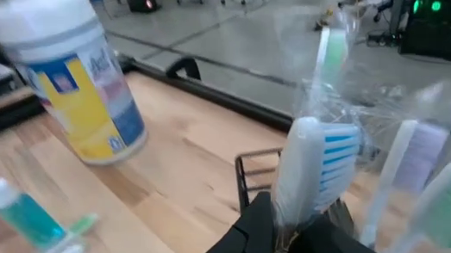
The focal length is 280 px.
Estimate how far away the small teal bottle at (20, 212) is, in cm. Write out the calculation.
True size ~ 3.3 cm
Edge pixels: (10, 223), (34, 199)
Apparent size = sqrt((34 - 10)**2 + (223 - 199)**2) = 34 px
Depth = focal length * true size / apparent size = 280 * 3.3 / 34 = 27.2 cm
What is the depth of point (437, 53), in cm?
231.5
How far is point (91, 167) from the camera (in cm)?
41.4
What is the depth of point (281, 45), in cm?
288.3
